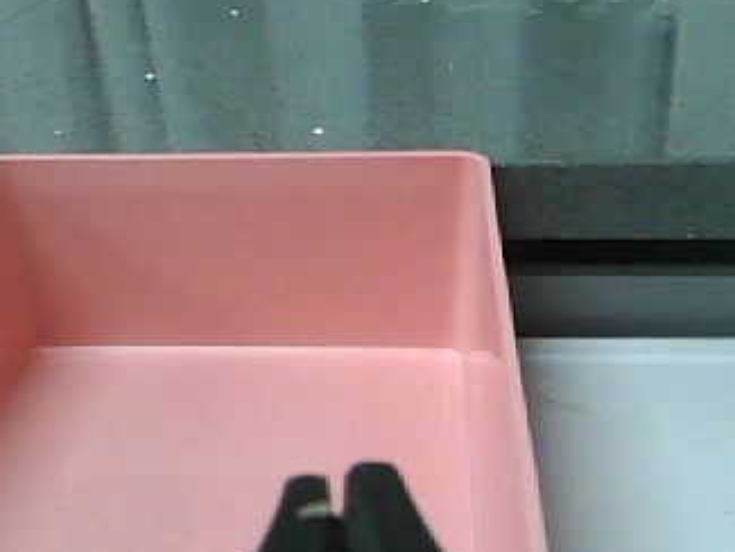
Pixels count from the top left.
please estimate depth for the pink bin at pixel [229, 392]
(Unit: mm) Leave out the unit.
515
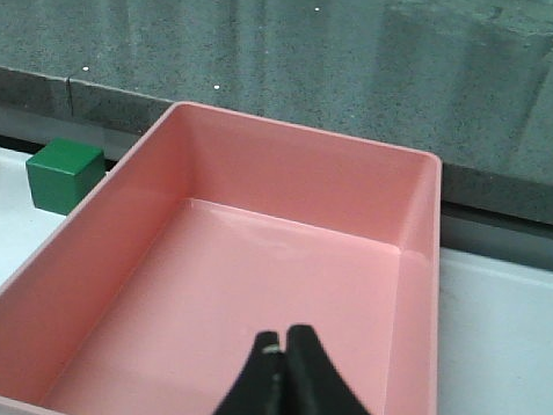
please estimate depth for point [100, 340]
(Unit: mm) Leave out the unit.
414
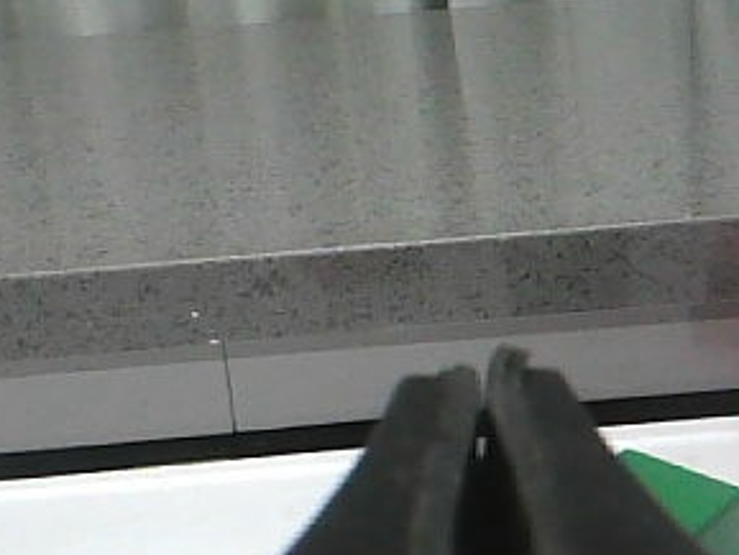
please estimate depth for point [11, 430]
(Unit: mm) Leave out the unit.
595
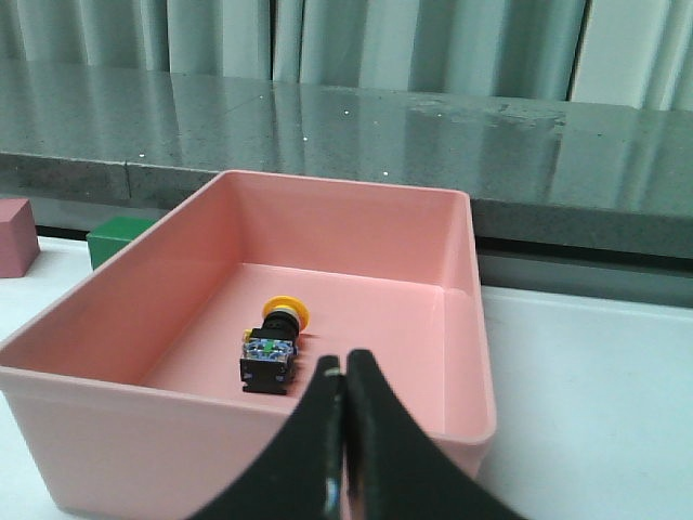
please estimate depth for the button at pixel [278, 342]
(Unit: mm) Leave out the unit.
394
